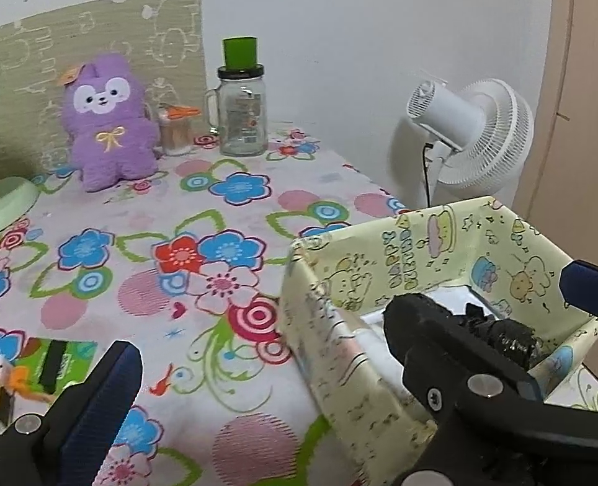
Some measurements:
[request] Is the point at (x=25, y=2) more remote from the camera than the point at (x=221, y=436)? True or false?
[reply] True.
[request] How far is the point at (x=77, y=442) from the point at (x=289, y=413)? Tell me briefly.
[reply] About 20.5 cm apart.
[request] Need to know the nearer one: the point at (x=289, y=413) or the point at (x=149, y=89). Tell me briefly.
[reply] It's the point at (x=289, y=413).
[request] The point at (x=77, y=442) further away than the point at (x=182, y=481)? True or false?
[reply] False.
[request] how far away is the point at (x=296, y=150) from the camera in this shot
Tell me briefly.
[reply] 62.7 cm, roughly.
[request] What's the distance between the point at (x=182, y=481) and the point at (x=221, y=436)? Tell me briefly.
[reply] About 4.4 cm, straight-line.
